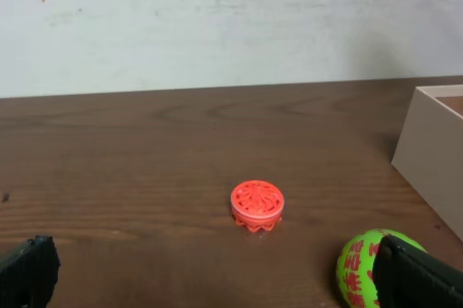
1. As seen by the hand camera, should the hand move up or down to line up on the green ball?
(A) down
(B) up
A
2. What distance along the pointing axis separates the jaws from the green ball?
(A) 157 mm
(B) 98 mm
B
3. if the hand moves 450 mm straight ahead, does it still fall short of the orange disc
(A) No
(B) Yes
A
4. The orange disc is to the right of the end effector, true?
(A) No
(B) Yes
B
